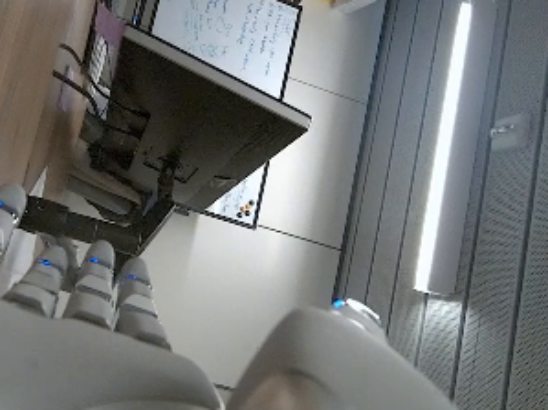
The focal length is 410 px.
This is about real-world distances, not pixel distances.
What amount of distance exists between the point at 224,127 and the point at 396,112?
70.24 inches

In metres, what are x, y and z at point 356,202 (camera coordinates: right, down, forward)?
(0.428, -0.010, 2.515)

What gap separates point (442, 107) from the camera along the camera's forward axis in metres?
2.152

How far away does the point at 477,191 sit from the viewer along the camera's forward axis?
1.865m

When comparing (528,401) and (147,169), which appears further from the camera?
(528,401)

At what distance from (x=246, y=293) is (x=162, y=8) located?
1.435m

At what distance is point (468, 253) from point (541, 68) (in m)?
0.655

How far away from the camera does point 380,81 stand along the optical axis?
2.625 m

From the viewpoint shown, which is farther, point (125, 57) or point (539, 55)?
point (539, 55)

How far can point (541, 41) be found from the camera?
5.948 feet

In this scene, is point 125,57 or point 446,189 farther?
point 446,189

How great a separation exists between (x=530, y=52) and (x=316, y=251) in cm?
119.9

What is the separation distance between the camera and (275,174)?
2.414 metres

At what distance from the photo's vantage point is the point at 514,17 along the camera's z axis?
76.80 inches

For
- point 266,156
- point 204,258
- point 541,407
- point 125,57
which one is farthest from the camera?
point 204,258

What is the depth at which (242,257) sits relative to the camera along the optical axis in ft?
7.541

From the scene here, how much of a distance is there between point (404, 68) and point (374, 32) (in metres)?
0.388

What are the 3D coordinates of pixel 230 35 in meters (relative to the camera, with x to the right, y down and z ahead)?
(-0.232, -0.774, 2.050)

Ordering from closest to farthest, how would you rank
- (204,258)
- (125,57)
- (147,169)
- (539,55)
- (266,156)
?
(125,57)
(266,156)
(147,169)
(539,55)
(204,258)

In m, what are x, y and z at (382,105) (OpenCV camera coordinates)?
(0.558, -0.510, 2.537)

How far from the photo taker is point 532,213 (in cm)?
166.2

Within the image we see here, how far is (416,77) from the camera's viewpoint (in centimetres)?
235.1

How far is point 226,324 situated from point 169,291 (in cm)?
35.4
